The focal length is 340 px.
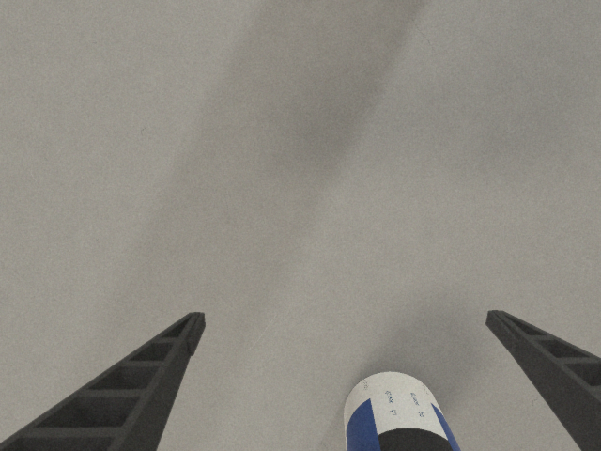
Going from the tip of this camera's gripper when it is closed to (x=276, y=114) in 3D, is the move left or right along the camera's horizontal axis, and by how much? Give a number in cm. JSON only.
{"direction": "left", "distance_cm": 3.3}

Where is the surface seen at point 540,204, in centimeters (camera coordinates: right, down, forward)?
(15.5, -1.4, 21.9)

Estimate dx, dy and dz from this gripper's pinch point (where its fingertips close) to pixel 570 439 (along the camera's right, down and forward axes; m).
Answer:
(0.172, 0.115, 0.113)

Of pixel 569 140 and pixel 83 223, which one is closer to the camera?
pixel 569 140

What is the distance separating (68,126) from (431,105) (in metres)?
0.247

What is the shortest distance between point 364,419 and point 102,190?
230 millimetres

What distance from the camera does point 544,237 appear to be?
22.1 cm

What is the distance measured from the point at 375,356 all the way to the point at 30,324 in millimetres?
260

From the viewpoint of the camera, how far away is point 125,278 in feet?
0.812

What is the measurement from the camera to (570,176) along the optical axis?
21.5 centimetres

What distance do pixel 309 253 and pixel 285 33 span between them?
145mm

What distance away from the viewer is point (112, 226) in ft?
0.798

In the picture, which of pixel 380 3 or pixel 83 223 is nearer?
pixel 380 3

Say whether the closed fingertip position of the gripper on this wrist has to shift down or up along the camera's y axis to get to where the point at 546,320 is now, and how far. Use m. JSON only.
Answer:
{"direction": "down", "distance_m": 0.030}

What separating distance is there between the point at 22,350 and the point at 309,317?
22.5cm

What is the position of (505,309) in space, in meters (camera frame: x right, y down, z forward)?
(0.139, 0.057, 0.229)

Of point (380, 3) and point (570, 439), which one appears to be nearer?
point (380, 3)

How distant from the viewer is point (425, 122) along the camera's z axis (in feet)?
0.715

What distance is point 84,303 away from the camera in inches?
9.93

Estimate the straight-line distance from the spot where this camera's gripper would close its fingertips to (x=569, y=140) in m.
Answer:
0.197

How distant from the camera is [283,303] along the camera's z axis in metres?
0.240

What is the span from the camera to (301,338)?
0.243 metres

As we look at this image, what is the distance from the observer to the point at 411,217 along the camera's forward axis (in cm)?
22.6

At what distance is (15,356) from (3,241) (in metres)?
0.091

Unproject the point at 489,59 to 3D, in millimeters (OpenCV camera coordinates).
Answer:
(118, -103, 210)
